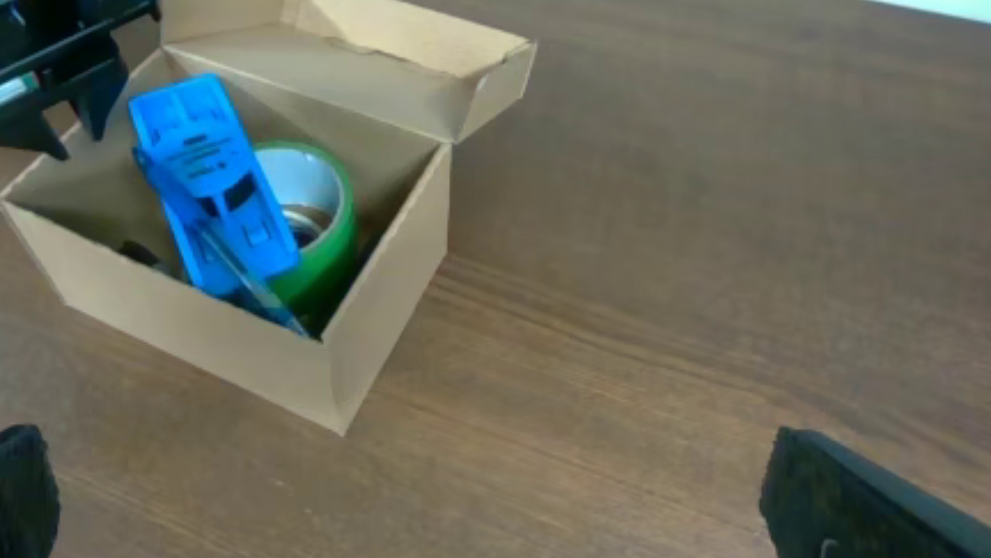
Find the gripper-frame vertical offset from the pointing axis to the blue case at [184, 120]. The gripper's vertical error to the blue case at [184, 120], expressed in its own frame, is 65 millimetres down.
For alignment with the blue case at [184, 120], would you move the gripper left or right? I'd say left.
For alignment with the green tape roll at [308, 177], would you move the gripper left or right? I'd say left.
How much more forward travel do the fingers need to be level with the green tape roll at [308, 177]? Roughly 324 millimetres.
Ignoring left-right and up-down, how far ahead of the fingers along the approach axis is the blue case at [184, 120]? 319 millimetres from the fingertips.
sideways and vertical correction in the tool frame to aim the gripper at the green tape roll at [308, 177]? It's 64 millimetres left and 102 millimetres down in the gripper's frame.
